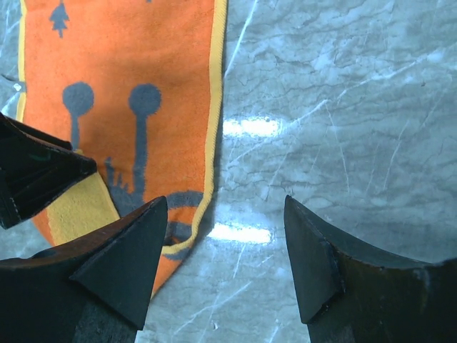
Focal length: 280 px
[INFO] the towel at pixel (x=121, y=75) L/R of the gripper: Left
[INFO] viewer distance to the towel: 26.8 centimeters
